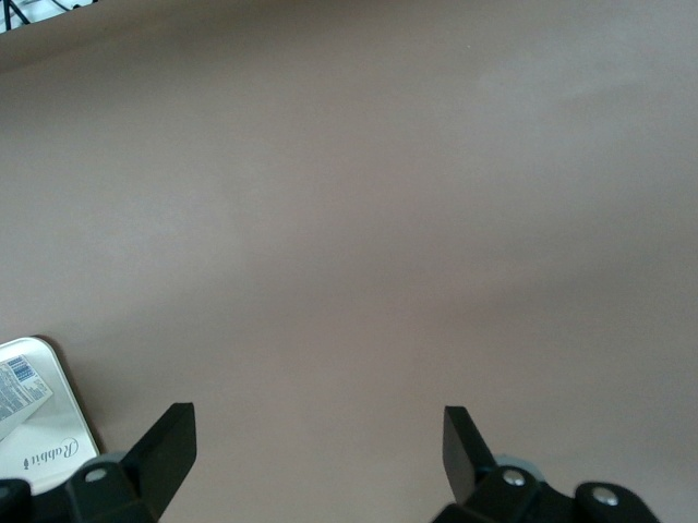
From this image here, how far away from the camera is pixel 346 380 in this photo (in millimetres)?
587

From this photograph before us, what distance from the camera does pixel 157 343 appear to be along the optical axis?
1.910 feet

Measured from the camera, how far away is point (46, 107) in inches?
21.40

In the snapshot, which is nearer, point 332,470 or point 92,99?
point 92,99

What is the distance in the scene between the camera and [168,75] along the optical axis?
537 millimetres

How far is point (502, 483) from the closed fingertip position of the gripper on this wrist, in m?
0.078

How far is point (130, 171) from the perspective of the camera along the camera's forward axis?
553 mm

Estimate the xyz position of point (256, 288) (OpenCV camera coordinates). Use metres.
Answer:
(-0.128, 0.034, 0.571)

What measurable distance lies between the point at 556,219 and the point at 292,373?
0.412 m

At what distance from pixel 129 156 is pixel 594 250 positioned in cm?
63.0

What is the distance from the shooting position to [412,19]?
1.727 feet

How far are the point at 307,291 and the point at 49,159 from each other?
382 mm

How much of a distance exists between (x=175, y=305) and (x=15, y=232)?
234 mm

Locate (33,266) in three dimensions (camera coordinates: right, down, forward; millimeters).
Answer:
(-434, 4, 570)

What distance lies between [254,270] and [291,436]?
242mm

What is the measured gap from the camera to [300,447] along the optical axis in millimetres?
599

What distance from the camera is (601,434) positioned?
594 mm

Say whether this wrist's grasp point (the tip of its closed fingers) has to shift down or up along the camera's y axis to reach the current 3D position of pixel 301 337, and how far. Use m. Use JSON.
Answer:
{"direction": "down", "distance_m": 0.042}

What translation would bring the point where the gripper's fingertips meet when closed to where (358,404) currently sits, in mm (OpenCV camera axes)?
(20, 139, 427)

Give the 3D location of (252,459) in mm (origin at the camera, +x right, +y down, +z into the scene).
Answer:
(-142, 282, 602)

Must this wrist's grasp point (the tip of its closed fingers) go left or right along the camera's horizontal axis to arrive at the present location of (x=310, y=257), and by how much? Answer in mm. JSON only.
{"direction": "left", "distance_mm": 45}

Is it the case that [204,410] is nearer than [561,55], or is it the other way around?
[561,55]

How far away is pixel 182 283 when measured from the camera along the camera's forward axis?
57.1 centimetres

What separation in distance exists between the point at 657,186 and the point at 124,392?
0.777m

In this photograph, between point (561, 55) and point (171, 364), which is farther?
point (171, 364)
